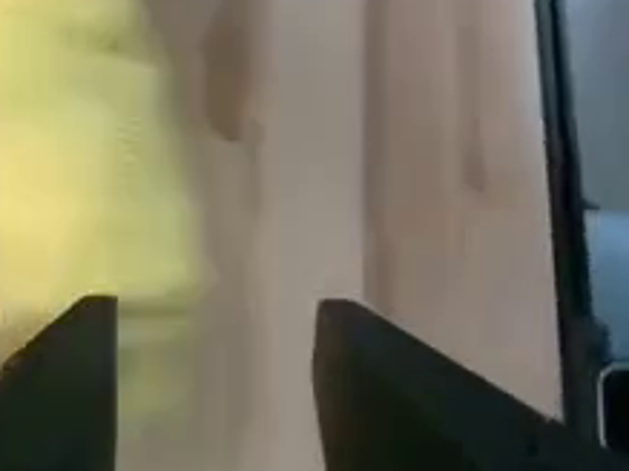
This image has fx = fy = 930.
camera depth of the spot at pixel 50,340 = 3.5in
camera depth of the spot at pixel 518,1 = 13.3in
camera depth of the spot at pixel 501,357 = 11.2in
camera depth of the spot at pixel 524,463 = 2.8in
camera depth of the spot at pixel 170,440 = 7.5in
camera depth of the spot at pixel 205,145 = 8.4in
